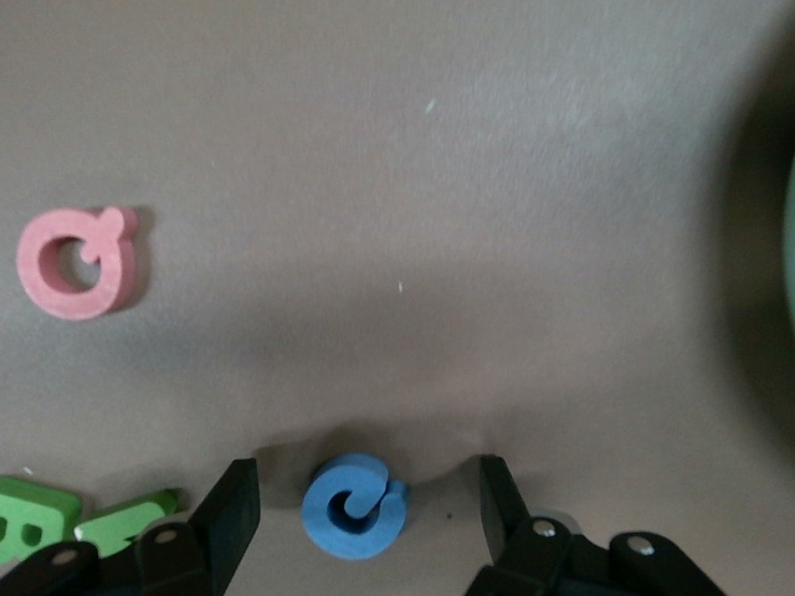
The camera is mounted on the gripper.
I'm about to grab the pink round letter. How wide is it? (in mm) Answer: 33 mm
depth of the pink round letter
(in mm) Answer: 138 mm
